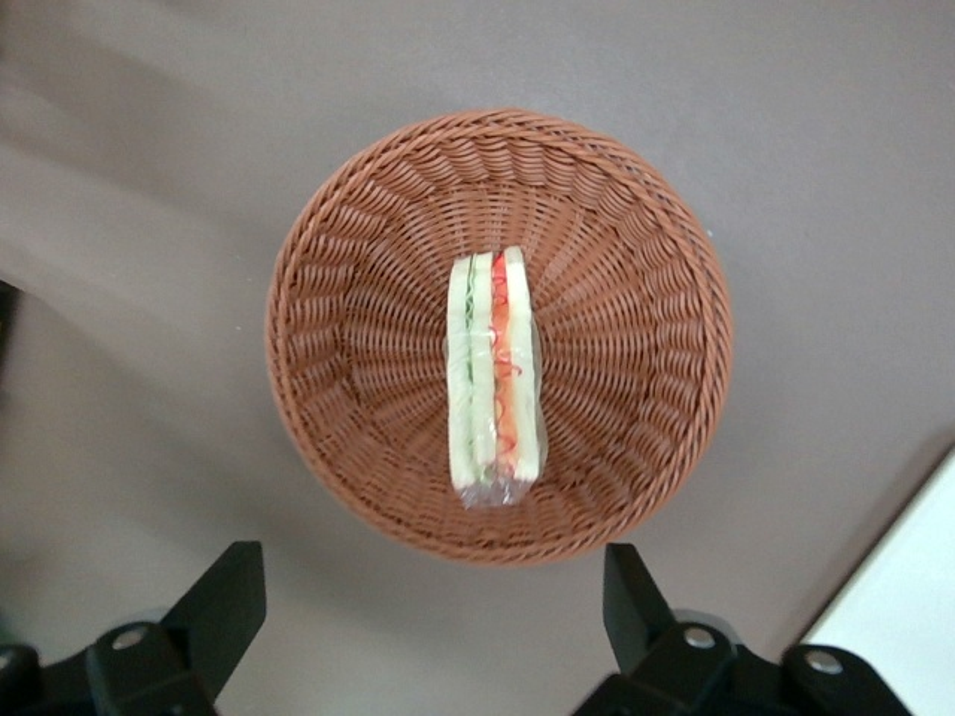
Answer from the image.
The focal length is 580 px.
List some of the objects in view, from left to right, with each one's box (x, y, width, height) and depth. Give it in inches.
brown wicker basket: [267, 110, 464, 454]; 15.1 in
wrapped sandwich: [446, 248, 99, 259]; 12.3 in
white board: [804, 450, 151, 266]; 17.0 in

